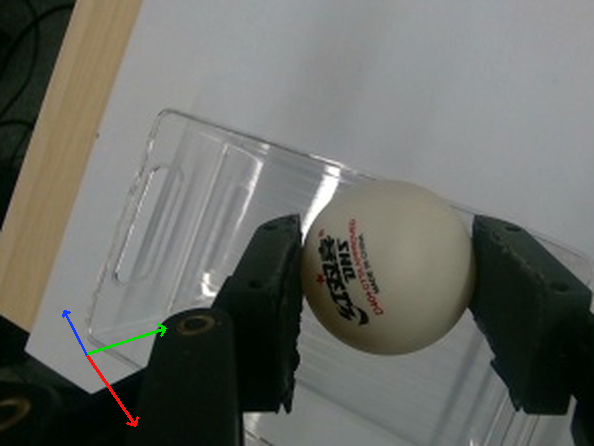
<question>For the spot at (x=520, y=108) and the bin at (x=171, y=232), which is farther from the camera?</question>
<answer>bin at (x=171, y=232)</answer>
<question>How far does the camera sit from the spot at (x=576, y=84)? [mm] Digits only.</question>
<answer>261</answer>
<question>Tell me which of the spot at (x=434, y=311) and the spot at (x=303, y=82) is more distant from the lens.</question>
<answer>spot at (x=303, y=82)</answer>
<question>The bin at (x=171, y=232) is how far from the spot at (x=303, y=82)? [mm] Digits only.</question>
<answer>162</answer>
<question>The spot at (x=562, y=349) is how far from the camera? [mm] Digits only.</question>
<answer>67</answer>
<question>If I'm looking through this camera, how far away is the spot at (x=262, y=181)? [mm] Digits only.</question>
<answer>344</answer>
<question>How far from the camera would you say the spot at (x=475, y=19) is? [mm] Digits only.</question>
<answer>287</answer>
